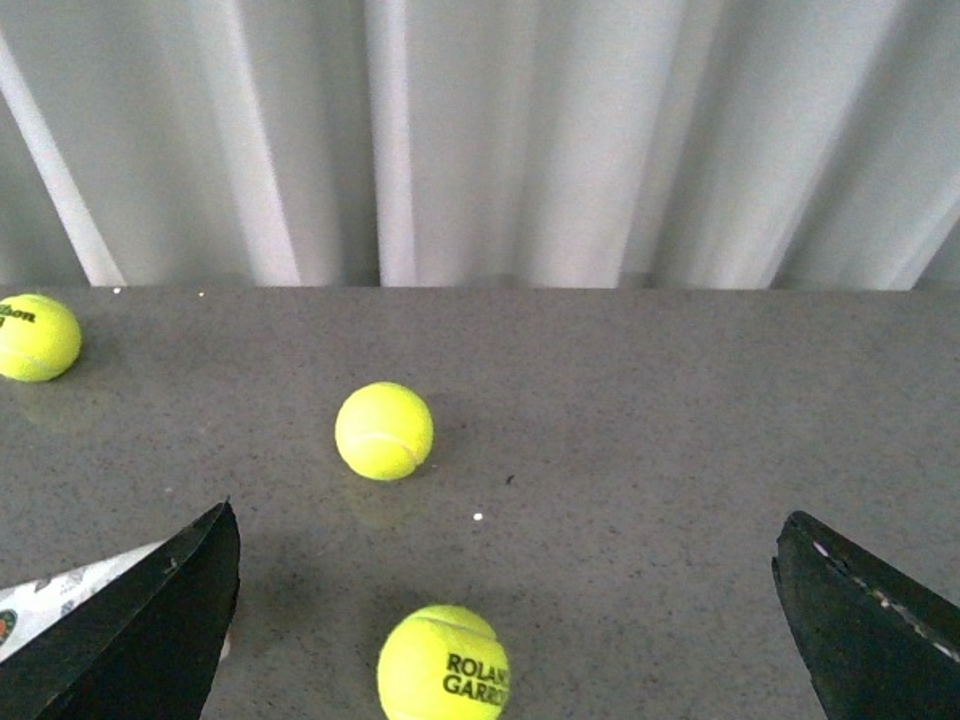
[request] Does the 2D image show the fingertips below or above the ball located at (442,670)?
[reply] above
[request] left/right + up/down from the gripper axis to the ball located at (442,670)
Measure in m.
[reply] 0.010 m left; 0.202 m down
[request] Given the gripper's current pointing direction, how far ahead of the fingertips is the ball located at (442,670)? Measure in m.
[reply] 0.118 m
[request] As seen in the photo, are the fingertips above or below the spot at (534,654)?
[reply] above
